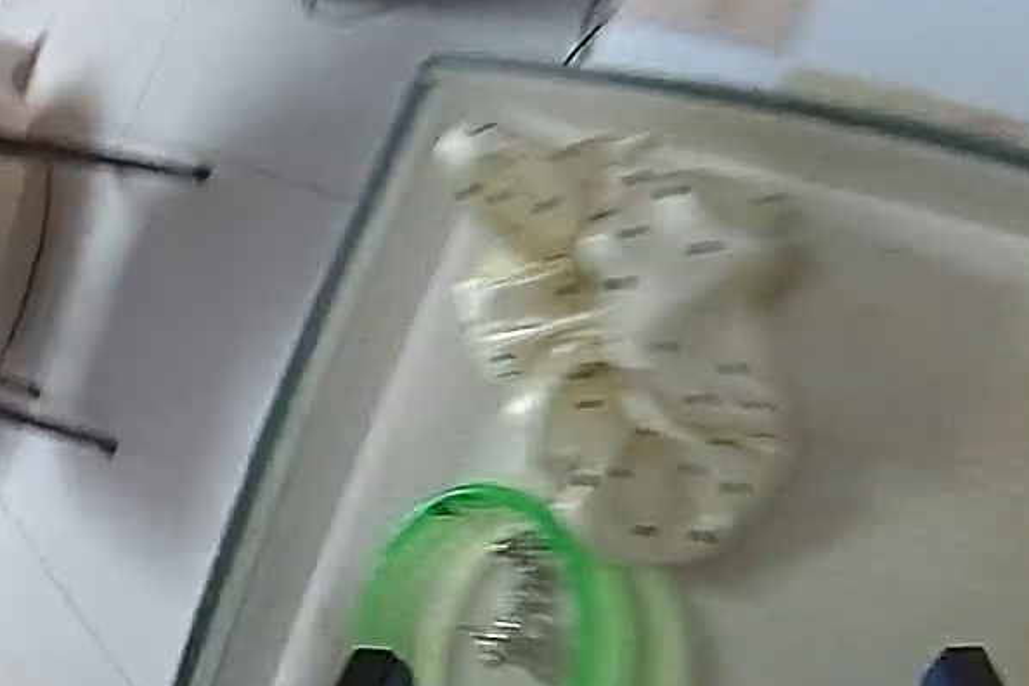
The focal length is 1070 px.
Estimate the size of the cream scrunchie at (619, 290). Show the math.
Real size ≈ 8.9 cm
Edge pixels: (609, 558), (615, 139)
Size in the image = √((615 - 609)² + (558 - 139)²) = 419 px
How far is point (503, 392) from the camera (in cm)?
27.0
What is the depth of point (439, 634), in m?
0.260
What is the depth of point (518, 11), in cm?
118.1
